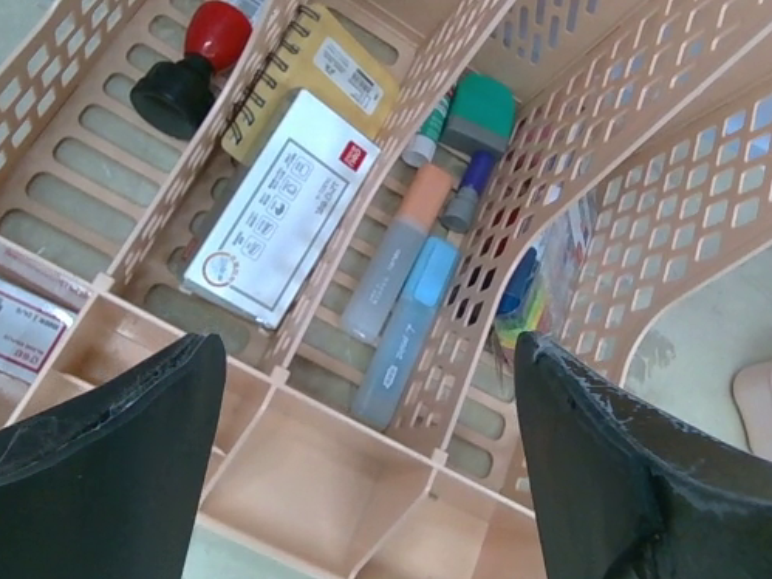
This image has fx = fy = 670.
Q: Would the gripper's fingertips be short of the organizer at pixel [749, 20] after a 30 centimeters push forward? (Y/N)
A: N.
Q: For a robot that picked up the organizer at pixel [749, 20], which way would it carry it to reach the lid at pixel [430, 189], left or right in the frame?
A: Left.
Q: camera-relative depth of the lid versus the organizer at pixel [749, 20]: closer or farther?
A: Farther.
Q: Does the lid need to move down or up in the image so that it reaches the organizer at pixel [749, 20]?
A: Up.
